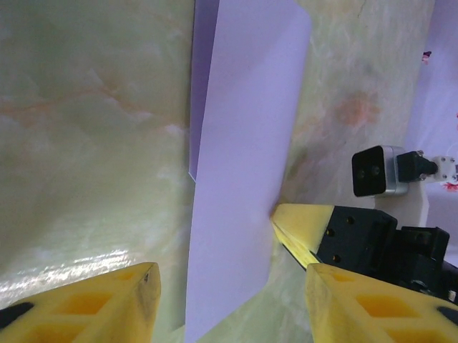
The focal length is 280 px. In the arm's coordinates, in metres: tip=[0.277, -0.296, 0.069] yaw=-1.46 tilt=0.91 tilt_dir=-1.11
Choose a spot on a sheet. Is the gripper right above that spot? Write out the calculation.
Sheet: at (236, 179)
Spot straight below the gripper: (140, 217)
Gap right in the image ≈ 0.068 m
Gap up in the image ≈ 0.006 m
Image right, in the arm's axes = (cos(yaw), sin(yaw)) = (cos(-1.46), sin(-1.46)) = (0.111, -0.994)
Image up, in the arm's axes = (-sin(yaw), cos(yaw)) = (0.994, 0.111)
Move = gap right × image right + gap up × image up = 0.068 × (0.111, -0.994) + 0.006 × (0.994, 0.111) = (0.014, -0.067) m
Goal = tip + move = (0.277, -0.296) + (0.014, -0.067) = (0.291, -0.363) m
Distance to move = √(0.014² + (-0.067)²) = 0.068 m
Lined up (within 0.02 m)? 0.068 ≥ 0.02, so no
